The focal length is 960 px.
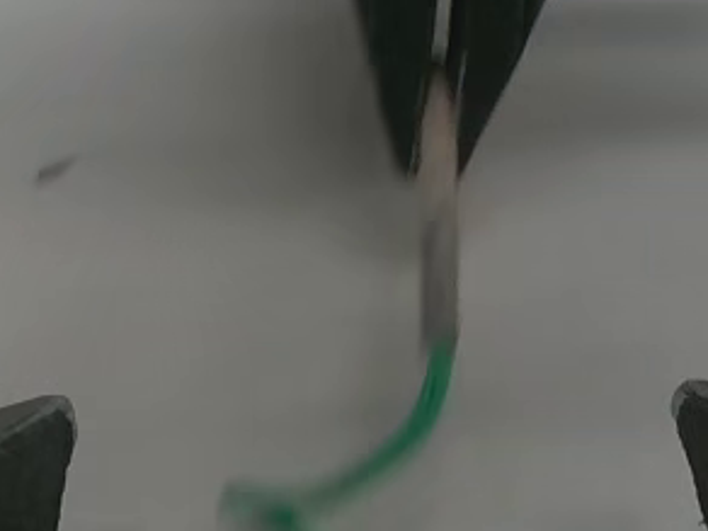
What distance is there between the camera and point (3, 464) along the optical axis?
0.259 feet

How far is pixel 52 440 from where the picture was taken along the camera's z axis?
0.305 feet

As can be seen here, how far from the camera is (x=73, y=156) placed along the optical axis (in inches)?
6.58

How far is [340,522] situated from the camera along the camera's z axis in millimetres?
126

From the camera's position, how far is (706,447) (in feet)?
0.319
